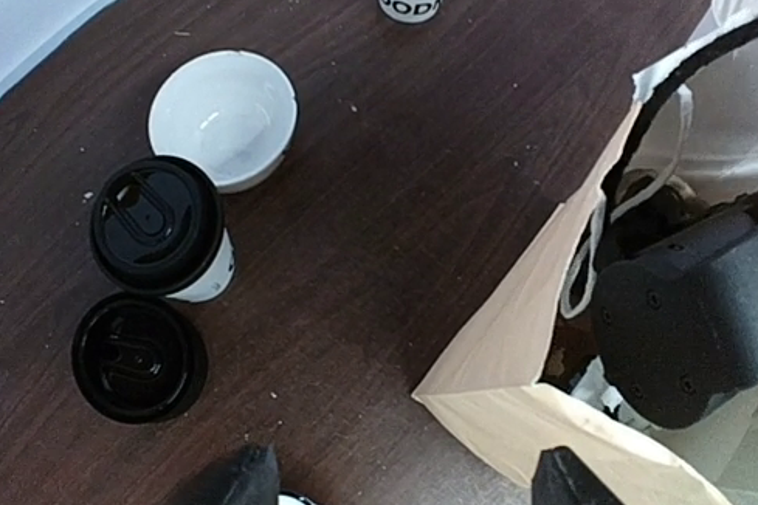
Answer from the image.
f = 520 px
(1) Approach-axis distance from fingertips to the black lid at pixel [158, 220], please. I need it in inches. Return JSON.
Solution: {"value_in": 7.5}
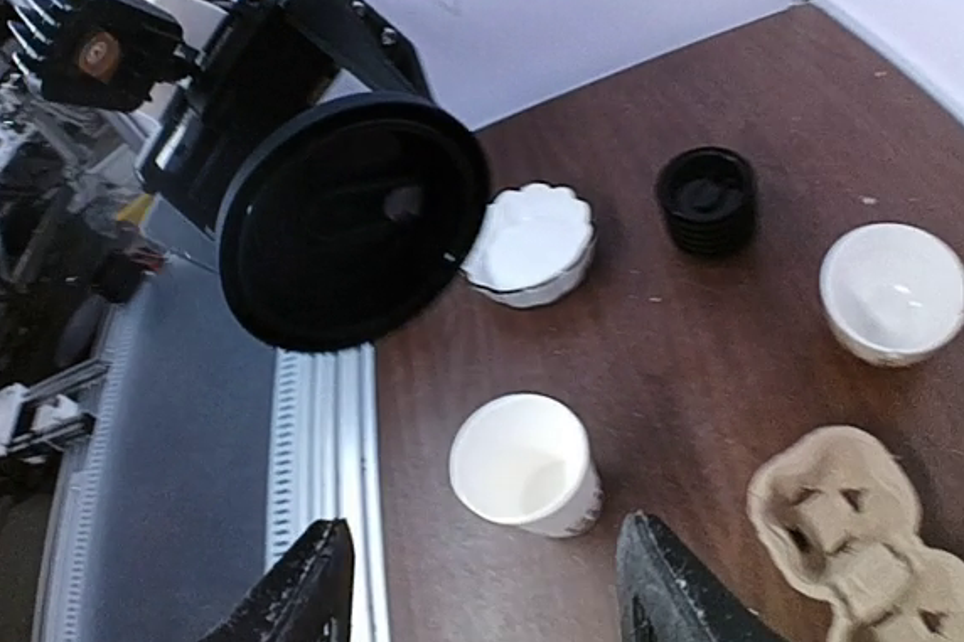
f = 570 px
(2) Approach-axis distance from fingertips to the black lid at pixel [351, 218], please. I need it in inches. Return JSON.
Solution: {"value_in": 3.8}
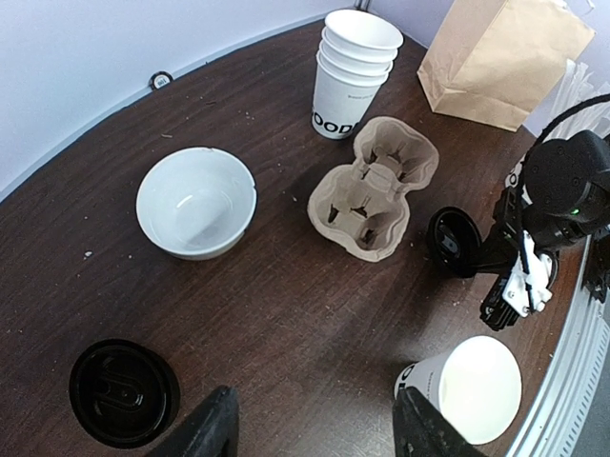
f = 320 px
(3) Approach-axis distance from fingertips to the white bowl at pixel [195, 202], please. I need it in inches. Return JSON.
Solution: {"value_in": 9.9}
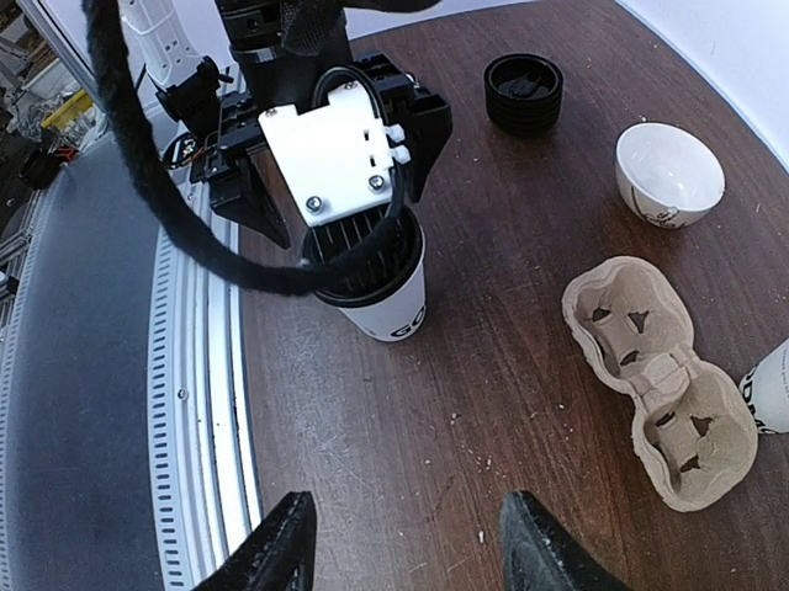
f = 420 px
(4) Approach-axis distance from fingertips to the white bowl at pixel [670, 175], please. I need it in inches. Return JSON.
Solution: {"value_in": 12.9}
